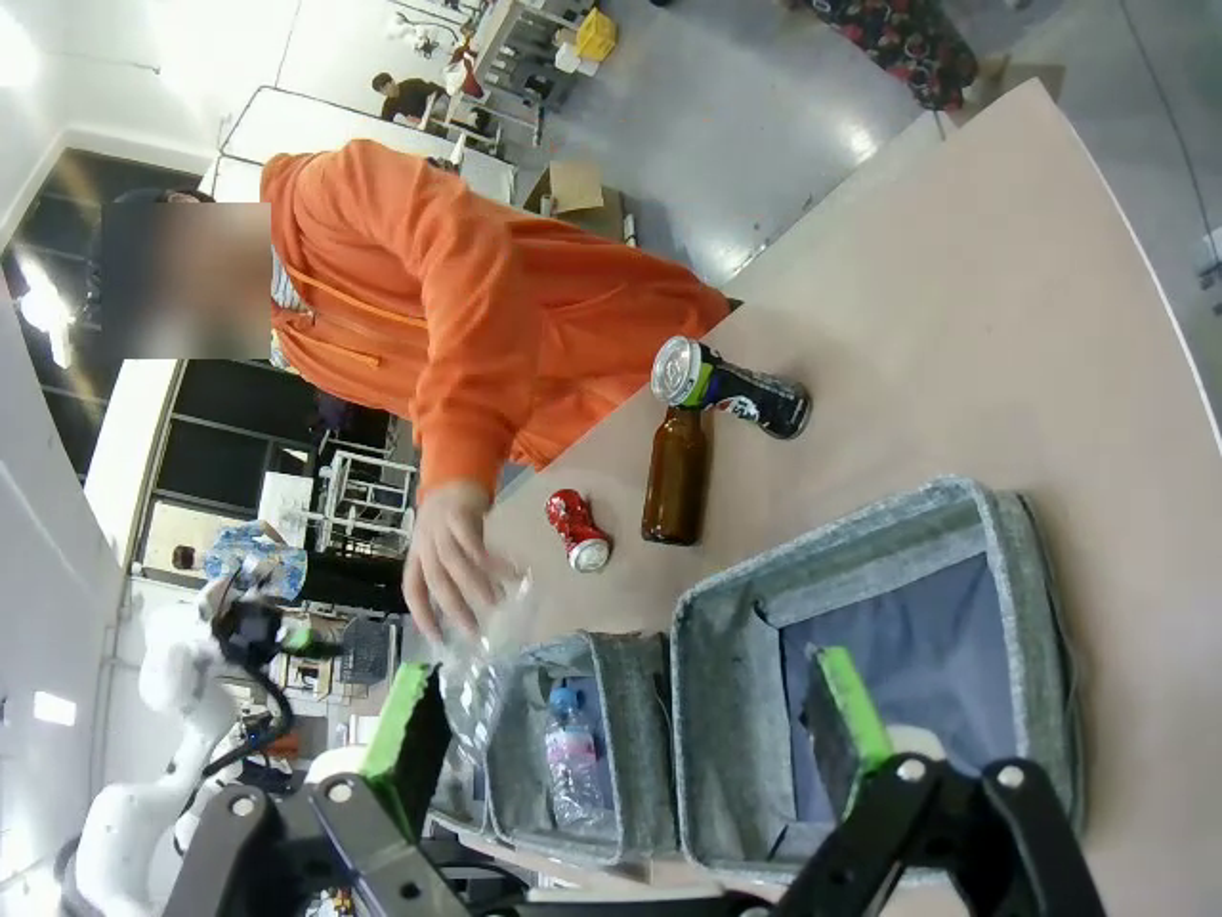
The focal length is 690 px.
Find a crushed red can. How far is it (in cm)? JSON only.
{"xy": [587, 545], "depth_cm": 81.3}
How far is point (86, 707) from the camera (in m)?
4.221
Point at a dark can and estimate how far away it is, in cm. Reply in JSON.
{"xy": [694, 377], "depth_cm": 51.7}
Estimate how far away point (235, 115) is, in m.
4.562
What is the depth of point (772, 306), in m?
0.641
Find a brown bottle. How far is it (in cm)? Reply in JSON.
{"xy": [673, 514], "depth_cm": 66.4}
